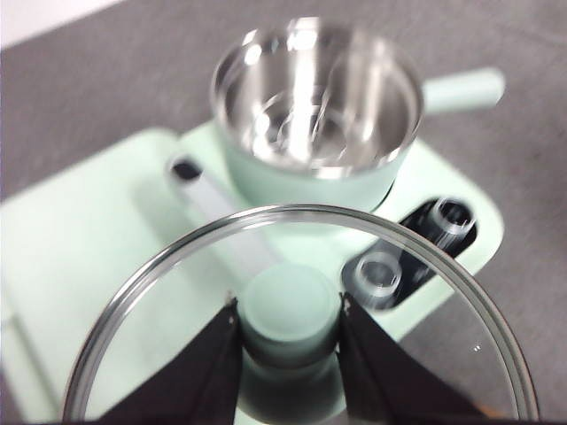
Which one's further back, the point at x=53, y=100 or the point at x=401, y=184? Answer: Between the point at x=53, y=100 and the point at x=401, y=184, the more distant from the lens is the point at x=53, y=100.
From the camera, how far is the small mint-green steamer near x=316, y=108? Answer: Along the camera's viewing axis, the small mint-green steamer near x=316, y=108 is 35.7 cm out.
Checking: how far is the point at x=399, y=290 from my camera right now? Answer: The depth at the point at x=399, y=290 is 30.1 cm.
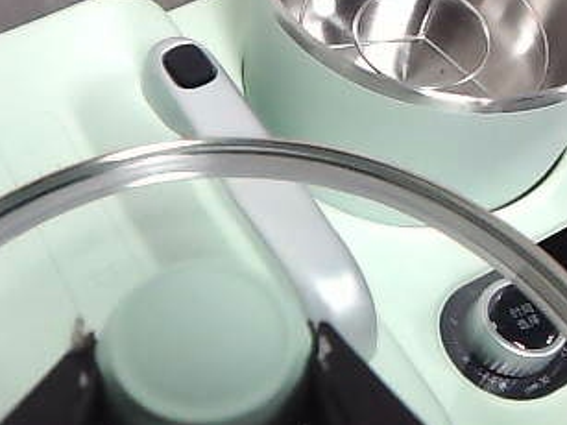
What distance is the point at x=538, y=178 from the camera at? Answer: The point at x=538, y=178 lies at roughly 37.4 cm from the camera.
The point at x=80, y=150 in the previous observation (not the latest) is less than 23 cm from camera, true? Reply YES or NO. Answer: NO
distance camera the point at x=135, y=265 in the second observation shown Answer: The camera's distance to the point at x=135, y=265 in the second observation shown comes out to 30.7 cm.
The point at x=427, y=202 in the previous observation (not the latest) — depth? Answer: The point at x=427, y=202 in the previous observation (not the latest) lies at roughly 34.7 cm from the camera.
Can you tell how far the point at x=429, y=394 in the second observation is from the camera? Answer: The image puts the point at x=429, y=394 in the second observation at a depth of 30.0 cm.
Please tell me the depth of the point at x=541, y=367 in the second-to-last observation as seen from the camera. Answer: The point at x=541, y=367 in the second-to-last observation lies at roughly 33.7 cm from the camera.
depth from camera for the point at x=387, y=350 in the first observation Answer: The image puts the point at x=387, y=350 in the first observation at a depth of 8.6 cm.
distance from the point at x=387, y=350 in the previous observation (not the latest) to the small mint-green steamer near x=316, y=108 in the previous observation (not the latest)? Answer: The distance separating the point at x=387, y=350 in the previous observation (not the latest) and the small mint-green steamer near x=316, y=108 in the previous observation (not the latest) is roughly 29.7 cm.
